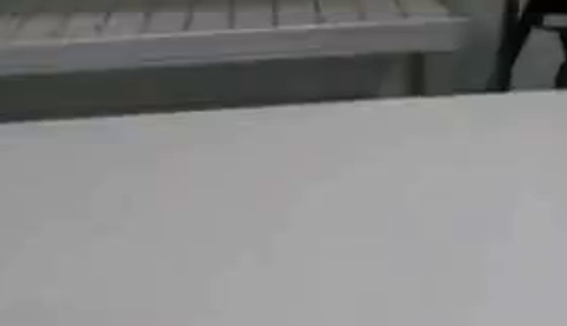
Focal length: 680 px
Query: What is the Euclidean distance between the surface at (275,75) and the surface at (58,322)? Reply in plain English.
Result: Approximately 3.4 ft.
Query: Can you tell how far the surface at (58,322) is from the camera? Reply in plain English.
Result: The depth is 0.8 ft.
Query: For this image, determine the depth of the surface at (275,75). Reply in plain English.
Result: It's roughly 4.2 ft from the lens.
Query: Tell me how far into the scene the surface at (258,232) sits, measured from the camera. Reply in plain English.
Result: Estimated at 1.0 ft.
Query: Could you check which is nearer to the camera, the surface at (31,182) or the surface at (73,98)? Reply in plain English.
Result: Should be the surface at (31,182).
